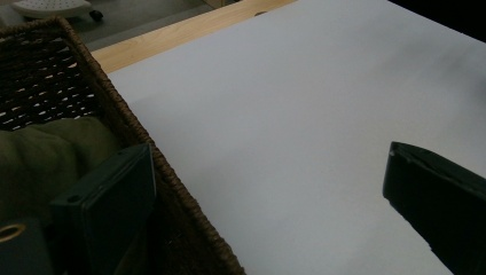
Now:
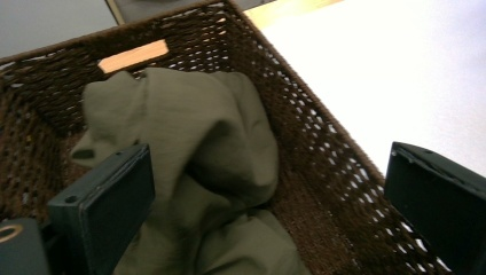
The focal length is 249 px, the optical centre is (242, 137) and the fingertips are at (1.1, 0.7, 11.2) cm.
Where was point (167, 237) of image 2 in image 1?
out of view
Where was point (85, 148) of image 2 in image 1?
out of view
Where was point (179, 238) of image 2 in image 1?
out of view
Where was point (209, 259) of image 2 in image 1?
out of view
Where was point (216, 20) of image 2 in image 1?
[54, 49]
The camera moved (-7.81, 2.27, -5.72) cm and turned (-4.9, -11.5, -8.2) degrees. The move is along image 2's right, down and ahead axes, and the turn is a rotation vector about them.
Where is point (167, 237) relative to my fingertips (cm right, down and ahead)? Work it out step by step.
In image 1: out of view, so can't triangulate
Depth by eye: about 14.6 cm
Right of the camera = (x - centre x) * depth / focal length = (167 - 242) * 14.6 / 249 = -4.4 cm
Down from the camera = (y - centre y) * depth / focal length = (237 - 137) * 14.6 / 249 = 5.9 cm
Offset = (right, down, depth) - fingertips = (-4.4, 5.9, 14.6) - (1.1, 0.7, 11.2) = (-5.5, 5.2, 3.4) cm
Would closing now pinch that exact spot? no
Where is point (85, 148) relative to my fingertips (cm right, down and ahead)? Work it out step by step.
In image 1: out of view, so can't triangulate
Depth by eye: about 21.2 cm
Right of the camera = (x - centre x) * depth / focal length = (85 - 242) * 21.2 / 249 = -13.4 cm
Down from the camera = (y - centre y) * depth / focal length = (148 - 137) * 21.2 / 249 = 0.9 cm
Offset = (right, down, depth) - fingertips = (-13.4, 0.9, 21.2) - (1.1, 0.7, 11.2) = (-14.5, 0.2, 10.0) cm
Would closing now pinch that exact spot? no
